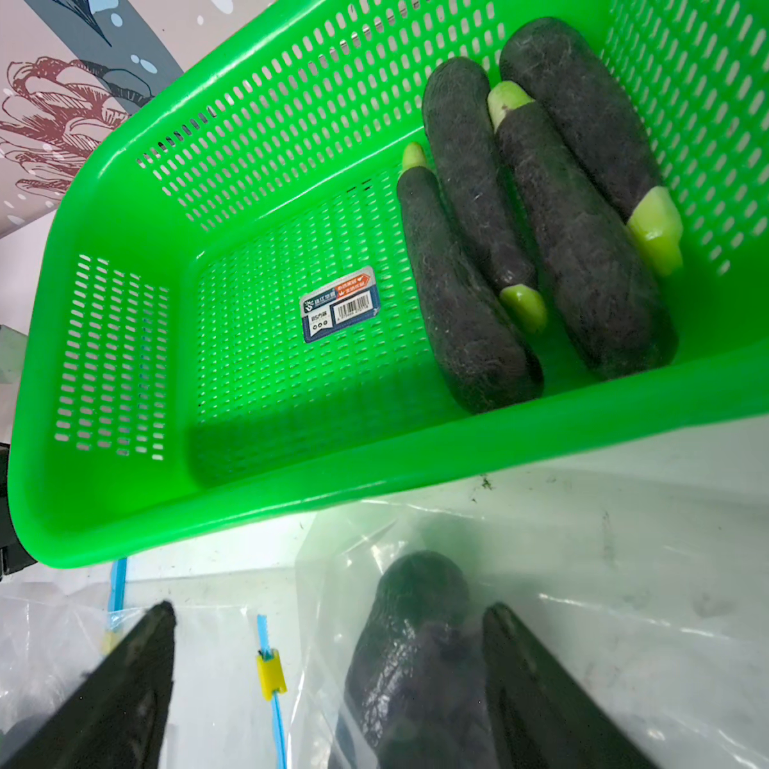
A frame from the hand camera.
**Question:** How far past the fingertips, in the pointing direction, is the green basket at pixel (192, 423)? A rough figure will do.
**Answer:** roughly 205 mm

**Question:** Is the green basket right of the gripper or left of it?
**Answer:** left

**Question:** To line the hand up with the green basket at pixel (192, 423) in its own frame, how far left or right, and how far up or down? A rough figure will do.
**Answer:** 101 mm to the left; 79 mm down

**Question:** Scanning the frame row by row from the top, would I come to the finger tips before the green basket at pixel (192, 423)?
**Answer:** no

